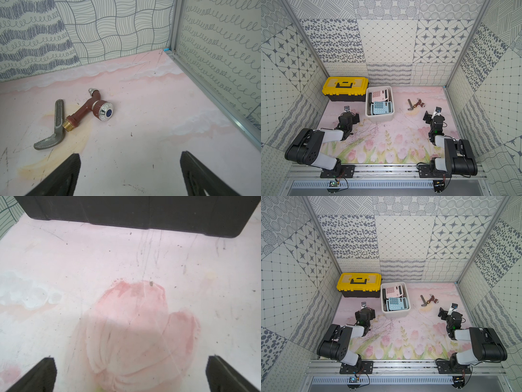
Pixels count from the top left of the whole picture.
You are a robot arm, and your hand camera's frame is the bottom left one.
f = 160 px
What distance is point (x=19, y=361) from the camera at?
16.7 cm
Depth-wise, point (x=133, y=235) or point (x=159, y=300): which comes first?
point (x=159, y=300)
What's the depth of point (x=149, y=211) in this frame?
19.7 cm
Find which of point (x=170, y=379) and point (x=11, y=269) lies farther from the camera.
point (x=11, y=269)
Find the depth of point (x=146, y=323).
16.8 cm
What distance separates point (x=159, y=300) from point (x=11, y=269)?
20.6 cm
